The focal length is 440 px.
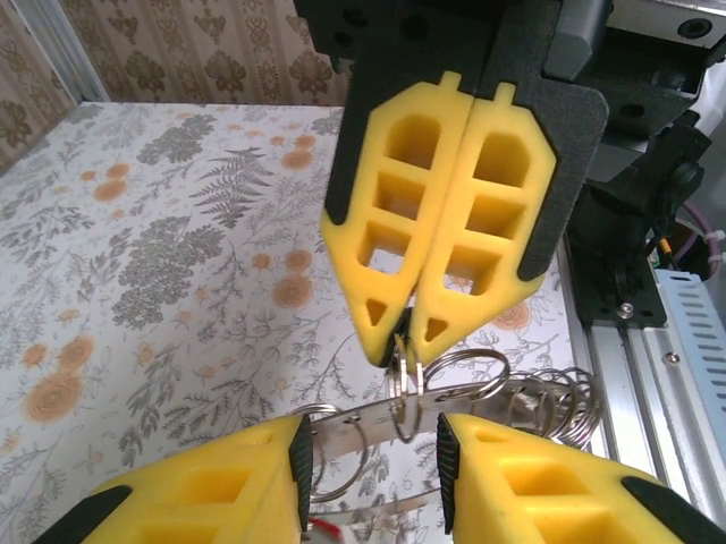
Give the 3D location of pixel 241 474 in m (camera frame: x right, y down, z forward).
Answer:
(-0.020, 0.032, 0.070)

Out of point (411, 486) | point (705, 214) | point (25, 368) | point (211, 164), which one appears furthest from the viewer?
point (211, 164)

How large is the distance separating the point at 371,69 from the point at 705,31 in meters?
0.075

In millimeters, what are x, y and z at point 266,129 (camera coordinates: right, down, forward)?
(-143, -202, 623)

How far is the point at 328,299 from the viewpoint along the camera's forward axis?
1.383ft

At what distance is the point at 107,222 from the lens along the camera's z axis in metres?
0.514

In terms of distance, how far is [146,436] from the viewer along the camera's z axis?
0.344 metres

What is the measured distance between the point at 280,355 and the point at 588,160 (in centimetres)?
33.2

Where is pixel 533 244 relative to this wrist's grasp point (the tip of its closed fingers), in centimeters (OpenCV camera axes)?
(3.4, -4.1, 0.2)

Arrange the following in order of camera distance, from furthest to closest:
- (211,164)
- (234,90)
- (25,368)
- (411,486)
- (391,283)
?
(234,90) > (211,164) > (25,368) > (411,486) > (391,283)

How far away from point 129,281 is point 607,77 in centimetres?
46.1

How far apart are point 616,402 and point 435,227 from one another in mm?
321

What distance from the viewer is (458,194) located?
0.095m

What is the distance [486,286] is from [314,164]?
491 mm

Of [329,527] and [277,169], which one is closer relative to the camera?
[329,527]

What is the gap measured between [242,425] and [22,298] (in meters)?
0.288

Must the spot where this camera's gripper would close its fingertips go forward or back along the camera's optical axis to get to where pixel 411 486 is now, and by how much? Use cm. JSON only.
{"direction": "forward", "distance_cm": 21.6}

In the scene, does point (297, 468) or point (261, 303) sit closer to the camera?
point (297, 468)

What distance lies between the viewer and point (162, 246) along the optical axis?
48.2 cm

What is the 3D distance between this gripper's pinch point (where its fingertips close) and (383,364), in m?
0.018

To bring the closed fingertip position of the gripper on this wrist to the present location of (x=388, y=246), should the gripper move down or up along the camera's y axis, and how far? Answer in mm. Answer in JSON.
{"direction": "up", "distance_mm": 41}

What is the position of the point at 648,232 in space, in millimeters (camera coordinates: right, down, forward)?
(259, -37, 403)

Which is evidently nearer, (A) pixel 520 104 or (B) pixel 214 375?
(A) pixel 520 104

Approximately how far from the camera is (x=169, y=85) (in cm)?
73.5

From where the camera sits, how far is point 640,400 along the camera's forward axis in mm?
343

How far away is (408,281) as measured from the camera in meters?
0.100

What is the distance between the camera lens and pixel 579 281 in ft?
1.331
